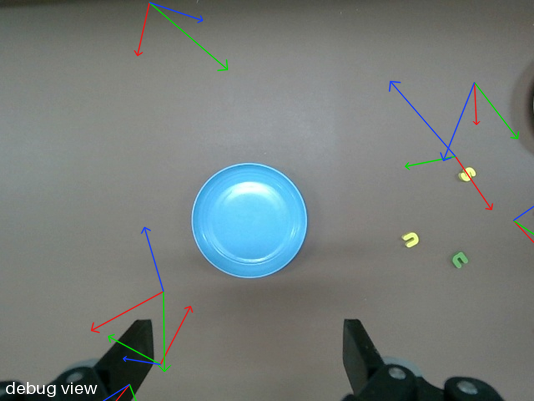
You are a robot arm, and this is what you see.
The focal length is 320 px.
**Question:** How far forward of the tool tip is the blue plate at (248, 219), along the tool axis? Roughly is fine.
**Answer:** I'd say 16 inches.

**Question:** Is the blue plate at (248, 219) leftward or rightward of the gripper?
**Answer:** Left, judging by the image.

